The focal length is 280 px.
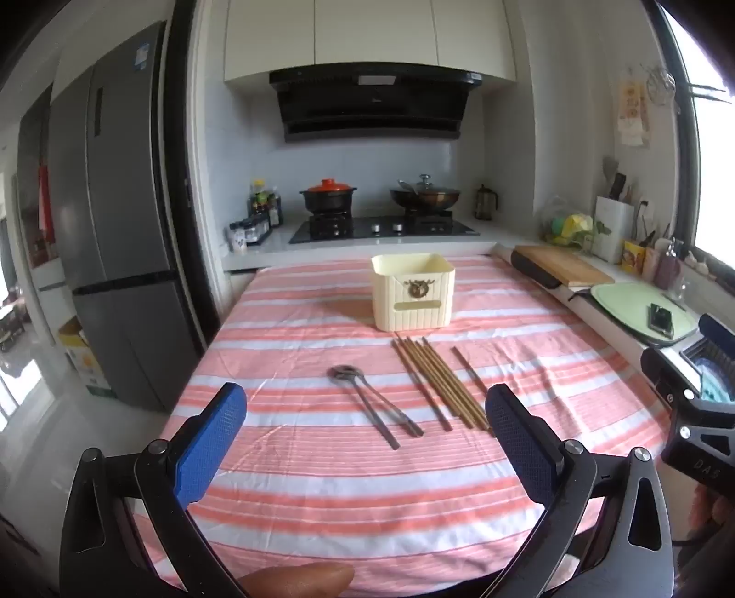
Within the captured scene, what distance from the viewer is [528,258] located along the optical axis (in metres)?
0.78

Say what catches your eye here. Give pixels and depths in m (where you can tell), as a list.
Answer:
- cream utensil holder [413, 292]: 0.539 m
- pink-and-white striped cloth [321, 483]: 0.286 m
- stove [381, 227]: 1.170 m
- fridge [115, 221]

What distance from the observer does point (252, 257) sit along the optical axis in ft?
3.10

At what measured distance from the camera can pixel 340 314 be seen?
0.65m

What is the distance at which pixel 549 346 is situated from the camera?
0.49 meters

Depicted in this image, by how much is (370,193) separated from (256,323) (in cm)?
104.8

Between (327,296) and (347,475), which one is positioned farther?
(327,296)

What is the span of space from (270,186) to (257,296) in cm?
86.8

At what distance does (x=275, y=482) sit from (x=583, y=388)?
1.660ft

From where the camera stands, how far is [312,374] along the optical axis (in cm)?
47.0

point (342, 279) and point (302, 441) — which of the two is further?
point (342, 279)

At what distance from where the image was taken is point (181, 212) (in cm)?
77.5

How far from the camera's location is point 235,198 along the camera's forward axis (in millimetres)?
1072

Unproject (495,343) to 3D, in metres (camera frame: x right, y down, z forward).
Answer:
(0.260, 0.076, 0.519)

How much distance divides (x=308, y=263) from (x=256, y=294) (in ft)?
0.84

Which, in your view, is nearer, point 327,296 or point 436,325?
point 436,325

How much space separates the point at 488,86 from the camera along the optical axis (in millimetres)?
996

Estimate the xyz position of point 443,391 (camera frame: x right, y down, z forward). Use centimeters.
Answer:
(12.2, 13.5, 41.5)
